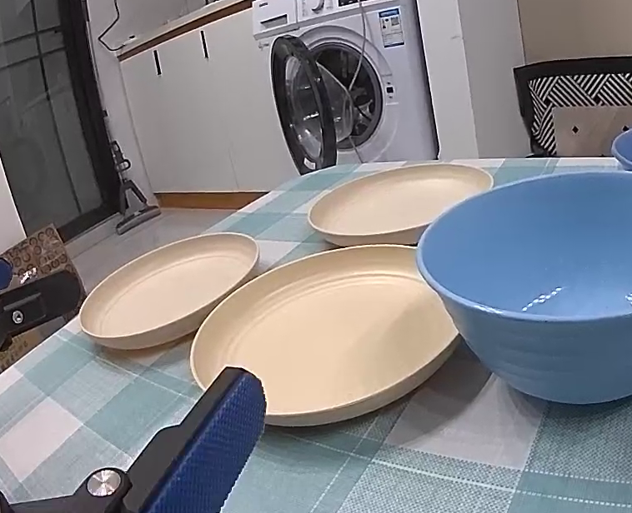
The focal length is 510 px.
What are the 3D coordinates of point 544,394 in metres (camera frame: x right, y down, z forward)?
(0.103, 0.066, 0.214)

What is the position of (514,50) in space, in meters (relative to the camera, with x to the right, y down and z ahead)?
(0.666, -0.735, 1.601)

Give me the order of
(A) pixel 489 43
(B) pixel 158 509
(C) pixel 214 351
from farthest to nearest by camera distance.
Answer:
1. (A) pixel 489 43
2. (C) pixel 214 351
3. (B) pixel 158 509

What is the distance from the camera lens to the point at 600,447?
0.206 metres

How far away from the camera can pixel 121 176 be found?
101.40 inches

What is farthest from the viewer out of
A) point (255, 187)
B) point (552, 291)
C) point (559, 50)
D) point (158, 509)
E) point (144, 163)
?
point (144, 163)

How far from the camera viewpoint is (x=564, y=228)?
0.296 metres

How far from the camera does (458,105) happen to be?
1388 millimetres

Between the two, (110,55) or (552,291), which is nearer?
(552,291)

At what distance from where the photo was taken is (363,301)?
0.390 m

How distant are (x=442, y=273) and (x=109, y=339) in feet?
0.953

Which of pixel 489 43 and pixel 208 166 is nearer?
pixel 489 43

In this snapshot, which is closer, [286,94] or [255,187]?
[286,94]

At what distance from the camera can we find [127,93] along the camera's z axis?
8.357 feet

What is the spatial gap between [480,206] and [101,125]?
2609mm

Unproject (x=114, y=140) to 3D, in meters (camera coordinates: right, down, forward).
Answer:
(-1.121, -0.585, 2.567)

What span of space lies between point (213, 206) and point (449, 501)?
7.728ft

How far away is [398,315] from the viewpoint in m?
0.361

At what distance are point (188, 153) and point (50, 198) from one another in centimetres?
79.3

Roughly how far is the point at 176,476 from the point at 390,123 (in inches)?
59.95

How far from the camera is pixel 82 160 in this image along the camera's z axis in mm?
2483

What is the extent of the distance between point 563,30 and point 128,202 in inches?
88.80

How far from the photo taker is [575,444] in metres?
0.213
